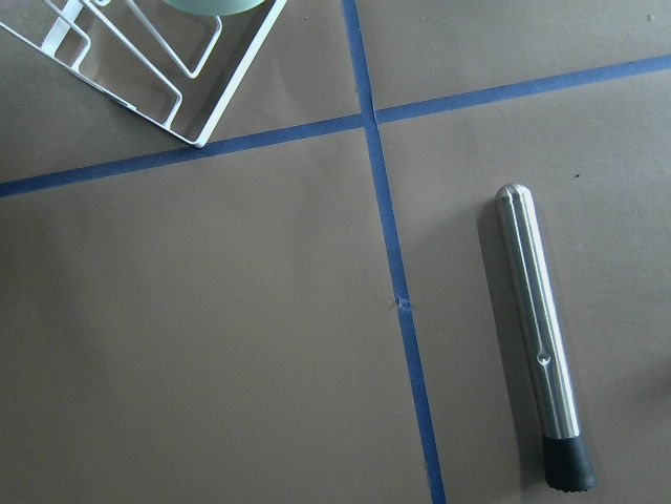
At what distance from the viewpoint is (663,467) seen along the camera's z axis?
1.123ft

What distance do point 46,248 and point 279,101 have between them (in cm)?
20.0

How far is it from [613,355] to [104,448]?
1.216 feet

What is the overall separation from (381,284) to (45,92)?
0.917 ft

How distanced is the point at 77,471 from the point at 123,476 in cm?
3.4

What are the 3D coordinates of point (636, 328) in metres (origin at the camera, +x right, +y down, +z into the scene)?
(0.212, 0.051, 0.342)

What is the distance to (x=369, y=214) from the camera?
34.7 cm

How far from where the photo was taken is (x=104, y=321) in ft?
1.158

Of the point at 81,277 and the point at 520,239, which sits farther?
the point at 81,277

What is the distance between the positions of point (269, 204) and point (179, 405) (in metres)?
0.159

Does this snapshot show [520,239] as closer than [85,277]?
Yes

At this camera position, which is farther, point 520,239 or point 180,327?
point 180,327

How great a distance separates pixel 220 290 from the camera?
351 millimetres

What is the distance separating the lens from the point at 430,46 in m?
0.344

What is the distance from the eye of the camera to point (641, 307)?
342 mm

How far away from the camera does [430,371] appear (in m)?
0.347

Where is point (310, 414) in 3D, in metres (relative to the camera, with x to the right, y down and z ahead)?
(-0.018, 0.114, 0.349)

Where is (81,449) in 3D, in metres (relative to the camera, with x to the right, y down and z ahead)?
(-0.185, 0.142, 0.354)

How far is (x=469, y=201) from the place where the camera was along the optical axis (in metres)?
0.345

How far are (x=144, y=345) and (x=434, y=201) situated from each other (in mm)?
233

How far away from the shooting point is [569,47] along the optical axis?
0.341 metres
